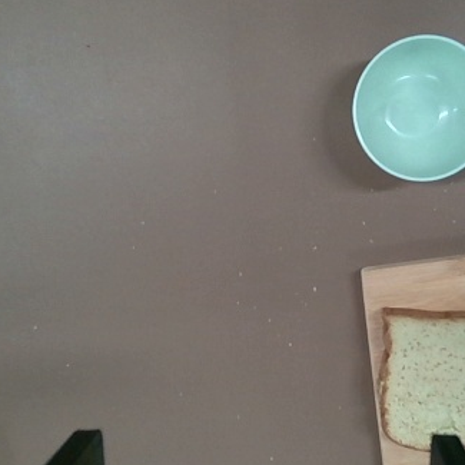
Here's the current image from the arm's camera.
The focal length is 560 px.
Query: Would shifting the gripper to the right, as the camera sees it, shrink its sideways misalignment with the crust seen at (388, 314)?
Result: Yes.
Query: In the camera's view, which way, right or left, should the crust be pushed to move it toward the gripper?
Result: Left.
